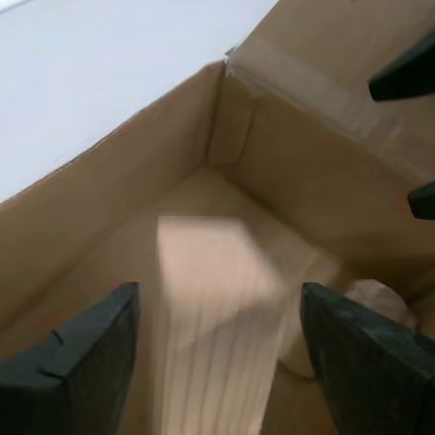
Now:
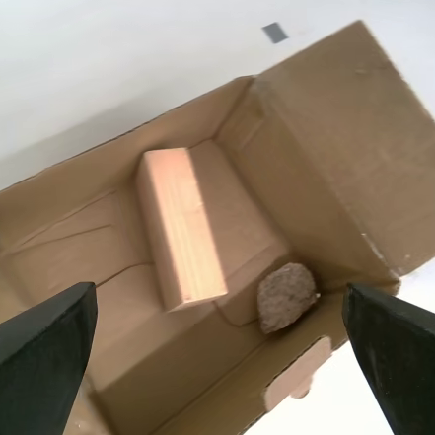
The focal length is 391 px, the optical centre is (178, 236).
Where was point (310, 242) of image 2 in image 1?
[365, 240]
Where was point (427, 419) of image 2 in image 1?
on the gripper
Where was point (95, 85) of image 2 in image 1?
[58, 146]
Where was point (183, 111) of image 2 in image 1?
[152, 117]
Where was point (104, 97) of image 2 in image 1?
[70, 155]
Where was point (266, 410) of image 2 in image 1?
out of view
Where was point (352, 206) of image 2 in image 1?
[408, 164]
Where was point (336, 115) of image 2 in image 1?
[343, 58]
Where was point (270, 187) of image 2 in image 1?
[291, 191]
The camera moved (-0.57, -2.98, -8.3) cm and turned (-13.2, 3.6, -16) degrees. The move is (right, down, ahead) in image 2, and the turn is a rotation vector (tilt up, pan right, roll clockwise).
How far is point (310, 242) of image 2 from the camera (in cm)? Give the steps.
Same point in image 1: (365, 240)
Lens distortion: small
Without the rotation = (365, 240) rotated by (13.2, -3.6, 16) degrees = (342, 199)
Parallax in y = 199 - 242 = -43 px
Pixels from centre = 199 - 236 = -37 px
Depth = (focal length * move down - pixels from centre * move ahead) / parallax = (391 * (-2.98) - (-37) * (-8.3)) / (-43) = (-1165.18 - 307.1) / (-43) = -1472.28 / (-43) = 34.2 cm
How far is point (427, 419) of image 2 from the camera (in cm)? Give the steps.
Same point in image 1: it moves with the camera, so can't triangulate
Depth by eye: about 7.5 cm
